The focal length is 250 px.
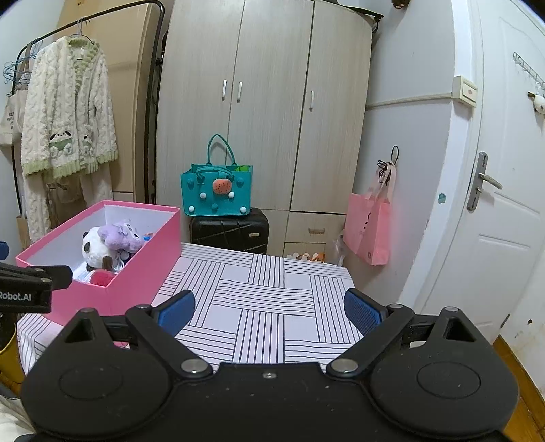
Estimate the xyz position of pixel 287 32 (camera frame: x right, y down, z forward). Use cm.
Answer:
(9.2, -99.3, 94.1)

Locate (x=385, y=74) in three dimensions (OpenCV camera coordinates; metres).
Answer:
(0.591, -0.822, 1.000)

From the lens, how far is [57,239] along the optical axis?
1.141 feet

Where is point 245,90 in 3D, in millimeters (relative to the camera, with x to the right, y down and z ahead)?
(-111, -684, 1049)

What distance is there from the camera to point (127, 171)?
1.21 meters

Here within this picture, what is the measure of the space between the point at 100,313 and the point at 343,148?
128.4 cm

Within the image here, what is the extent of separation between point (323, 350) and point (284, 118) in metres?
1.08

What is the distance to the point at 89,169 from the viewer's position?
3.115 ft

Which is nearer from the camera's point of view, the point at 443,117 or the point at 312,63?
the point at 443,117

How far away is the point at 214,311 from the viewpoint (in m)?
0.40

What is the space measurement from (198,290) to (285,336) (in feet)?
0.59

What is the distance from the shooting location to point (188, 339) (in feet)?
1.11

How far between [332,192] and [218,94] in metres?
0.78

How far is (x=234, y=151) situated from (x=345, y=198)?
65.9 cm

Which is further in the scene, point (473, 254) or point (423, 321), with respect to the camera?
point (473, 254)

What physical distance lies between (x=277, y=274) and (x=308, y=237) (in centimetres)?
94.0

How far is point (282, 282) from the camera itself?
0.51 metres

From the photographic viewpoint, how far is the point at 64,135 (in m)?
0.73

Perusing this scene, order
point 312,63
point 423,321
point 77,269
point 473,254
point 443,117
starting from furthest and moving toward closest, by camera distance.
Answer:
point 312,63, point 473,254, point 443,117, point 77,269, point 423,321

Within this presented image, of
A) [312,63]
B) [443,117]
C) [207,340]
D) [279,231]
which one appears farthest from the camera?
[279,231]

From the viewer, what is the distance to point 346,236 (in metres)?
1.21

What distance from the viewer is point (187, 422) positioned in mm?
38

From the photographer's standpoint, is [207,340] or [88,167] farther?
[88,167]
